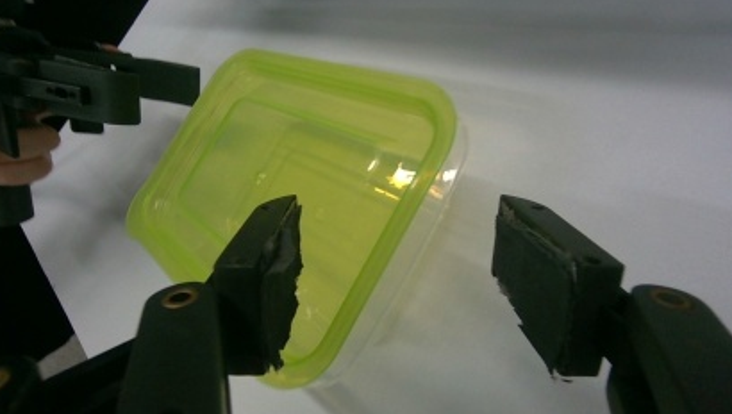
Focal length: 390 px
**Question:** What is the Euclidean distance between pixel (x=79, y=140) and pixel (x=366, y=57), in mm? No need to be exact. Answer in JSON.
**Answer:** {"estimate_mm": 343}

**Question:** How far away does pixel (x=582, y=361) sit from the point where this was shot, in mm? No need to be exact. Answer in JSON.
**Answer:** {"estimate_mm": 69}

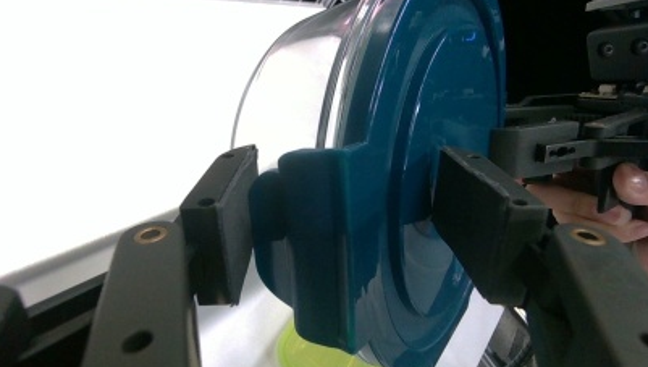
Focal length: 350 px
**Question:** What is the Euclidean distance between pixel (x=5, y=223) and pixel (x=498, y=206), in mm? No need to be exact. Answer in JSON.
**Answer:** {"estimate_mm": 356}

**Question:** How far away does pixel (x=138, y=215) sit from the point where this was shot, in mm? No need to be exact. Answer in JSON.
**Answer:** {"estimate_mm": 335}

